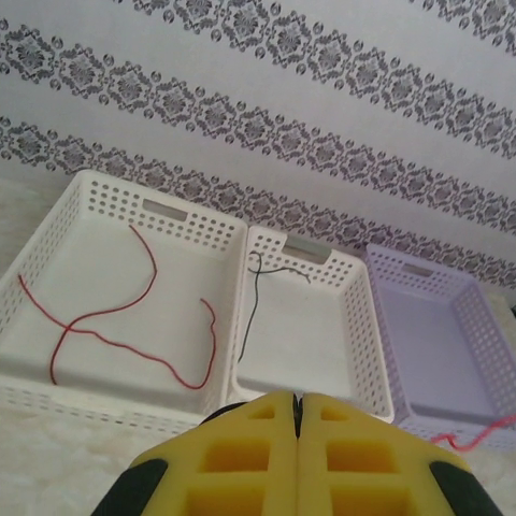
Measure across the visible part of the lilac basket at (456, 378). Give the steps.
Real size ~ 34.0 cm
Opposite edges: (388, 249), (476, 435)
Apparent size = sqrt((476 - 388)**2 + (435 - 249)**2) = 206 px
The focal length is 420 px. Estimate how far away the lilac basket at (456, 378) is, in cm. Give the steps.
Distance = focal length * real size / apparent size = 420 * 34.0 / 206 = 69.3 cm
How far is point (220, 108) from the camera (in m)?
0.603
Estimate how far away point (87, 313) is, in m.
0.536
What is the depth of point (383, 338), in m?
0.632
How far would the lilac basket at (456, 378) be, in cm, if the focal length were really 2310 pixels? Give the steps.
Distance = focal length * real size / apparent size = 2310 * 34.0 / 206 = 381.3 cm
